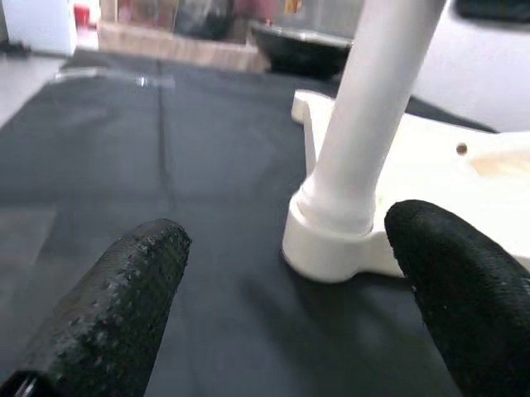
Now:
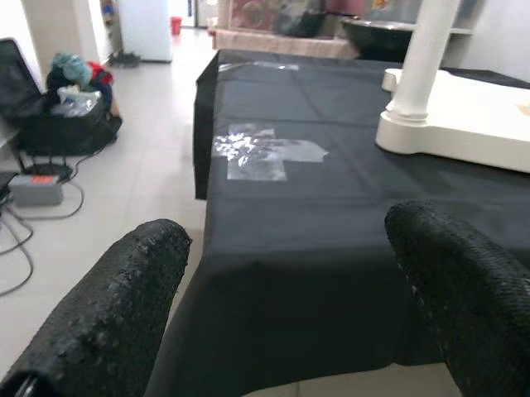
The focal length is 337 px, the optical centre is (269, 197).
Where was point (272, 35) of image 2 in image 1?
[170, 35]
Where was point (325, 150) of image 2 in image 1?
hidden
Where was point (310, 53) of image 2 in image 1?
[216, 60]
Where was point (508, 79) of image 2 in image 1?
[428, 108]
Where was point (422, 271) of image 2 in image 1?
on the gripper
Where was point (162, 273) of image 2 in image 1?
on the gripper
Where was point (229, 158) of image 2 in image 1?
out of view
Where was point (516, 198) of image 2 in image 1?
hidden
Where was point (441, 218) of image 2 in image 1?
on the gripper
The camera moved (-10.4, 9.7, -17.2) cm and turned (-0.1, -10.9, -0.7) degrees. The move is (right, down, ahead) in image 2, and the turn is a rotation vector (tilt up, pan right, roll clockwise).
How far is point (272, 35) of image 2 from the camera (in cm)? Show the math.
Same point in image 1: (170, 35)
Lens distortion: small
Corrected for the turn = (170, 35) rotated by (0.1, 10.9, 0.7) degrees = (239, 39)
Disparity in x = 239 - 272 = -33 px
Pixels from centre = 239 - 269 = -30 px
Depth = (focal length × move right - pixels from centre × move ahead) / disparity = (337 × (-10.4) - (-30) × (-17.2)) / (-33) = (-3504.8 - 516) / (-33) = -4020.8 / (-33) = 121.8 cm
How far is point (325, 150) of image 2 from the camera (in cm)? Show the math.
Same point in image 1: hidden, so can't triangulate
Depth ≈ 38.2 cm
